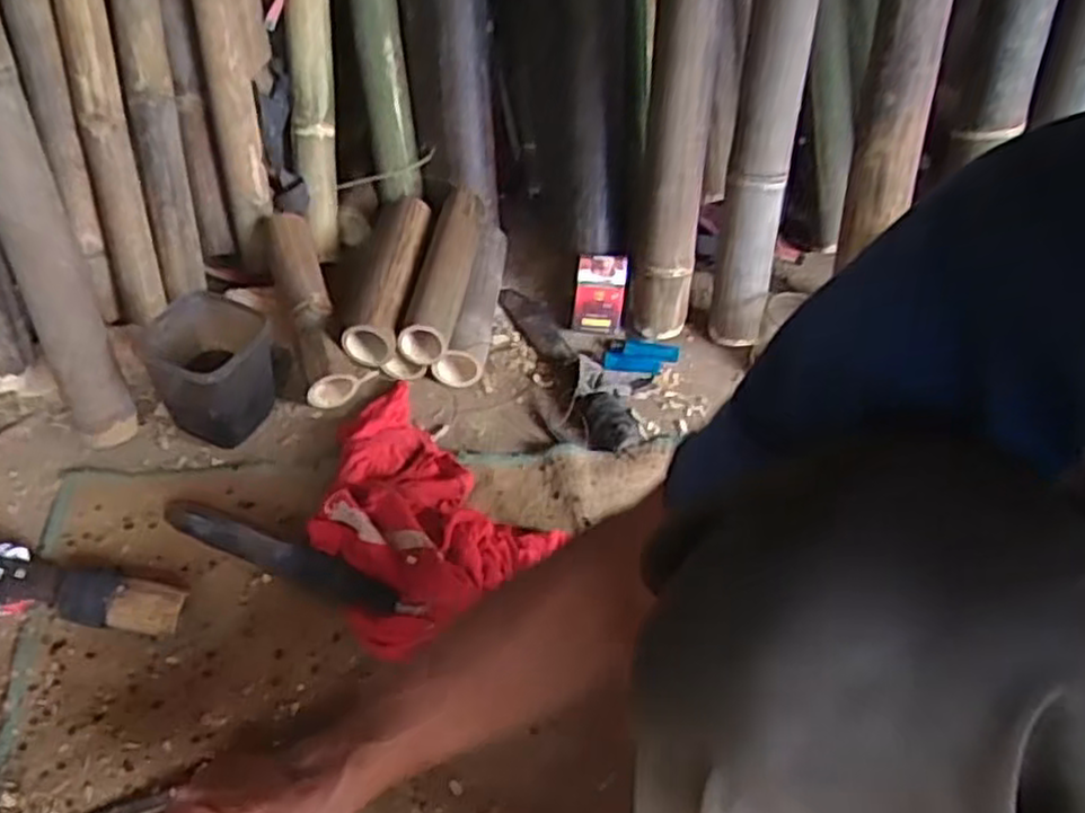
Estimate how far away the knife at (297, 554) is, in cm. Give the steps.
Edges: (168, 503), (398, 610)
Physical size across the view ≈ 23.9 cm
Apparent size = √((398 − 168)² + (610 − 503)²) = 254 px
Focal length ≈ 850 px
Depth = focal length × physical size / apparent size = 850 × 23.9 / 254 = 80.0 cm
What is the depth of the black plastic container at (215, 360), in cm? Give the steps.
Edges: (206, 290), (206, 442)
Physical size across the view ≈ 16.2 cm
Apparent size = 442 − 290 = 152 px
Depth = focal length × physical size / apparent size = 850 × 16.2 / 152 = 90.6 cm
